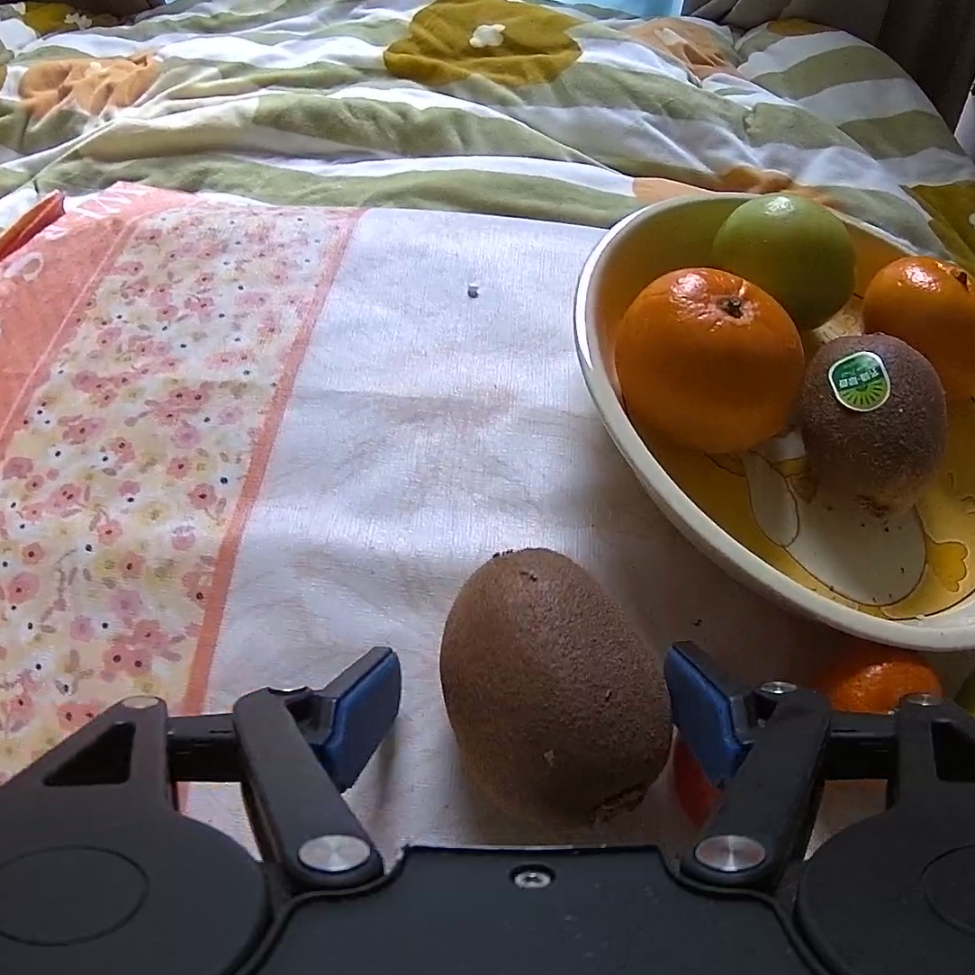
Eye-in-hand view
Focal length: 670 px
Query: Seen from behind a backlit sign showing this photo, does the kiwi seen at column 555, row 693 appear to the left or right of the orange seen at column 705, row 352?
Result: Right
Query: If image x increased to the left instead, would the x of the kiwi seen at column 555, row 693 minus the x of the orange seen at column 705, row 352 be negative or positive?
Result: Positive
